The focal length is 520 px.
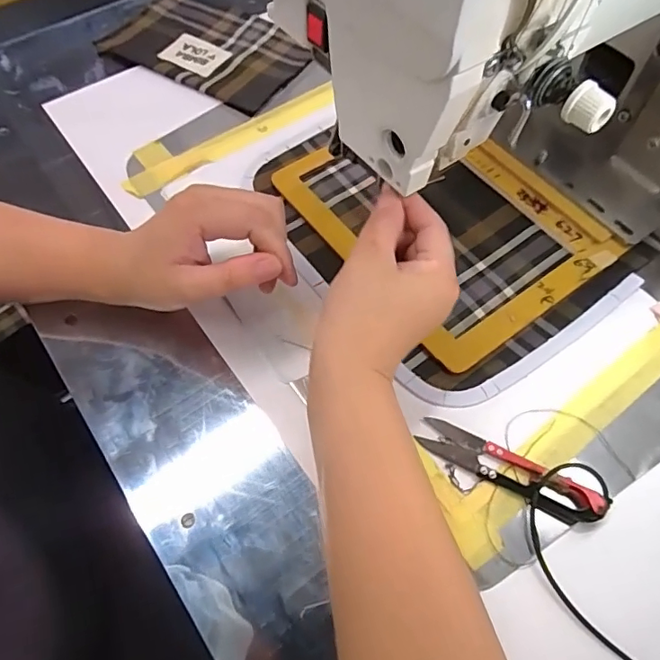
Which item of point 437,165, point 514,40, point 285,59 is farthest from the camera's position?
point 285,59

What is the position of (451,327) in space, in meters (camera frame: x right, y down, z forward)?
(0.082, -0.002, 0.349)

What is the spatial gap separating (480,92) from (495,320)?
15.2 centimetres

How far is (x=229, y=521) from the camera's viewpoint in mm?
289

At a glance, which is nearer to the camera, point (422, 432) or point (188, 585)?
point (188, 585)

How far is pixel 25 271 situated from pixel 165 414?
122 mm

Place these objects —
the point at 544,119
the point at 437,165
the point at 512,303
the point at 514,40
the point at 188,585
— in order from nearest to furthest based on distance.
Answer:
1. the point at 514,40
2. the point at 188,585
3. the point at 437,165
4. the point at 512,303
5. the point at 544,119

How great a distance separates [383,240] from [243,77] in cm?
27.4

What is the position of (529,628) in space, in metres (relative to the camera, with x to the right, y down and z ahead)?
(0.102, 0.153, 0.266)

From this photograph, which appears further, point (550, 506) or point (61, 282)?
point (61, 282)

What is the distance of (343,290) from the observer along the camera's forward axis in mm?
274

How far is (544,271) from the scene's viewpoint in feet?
1.22

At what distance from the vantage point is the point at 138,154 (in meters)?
0.42

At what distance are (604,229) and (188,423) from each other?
32.0 cm

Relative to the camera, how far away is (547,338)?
1.132 ft

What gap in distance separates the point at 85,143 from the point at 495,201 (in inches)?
13.10

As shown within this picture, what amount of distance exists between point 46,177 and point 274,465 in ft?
1.11

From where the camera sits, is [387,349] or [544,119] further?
[544,119]

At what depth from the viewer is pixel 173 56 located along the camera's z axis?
0.47 meters

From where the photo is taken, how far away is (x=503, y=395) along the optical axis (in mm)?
326

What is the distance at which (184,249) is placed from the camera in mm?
285

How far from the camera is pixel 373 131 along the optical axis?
291 mm

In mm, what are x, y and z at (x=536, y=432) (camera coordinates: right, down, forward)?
(125, 62, 314)
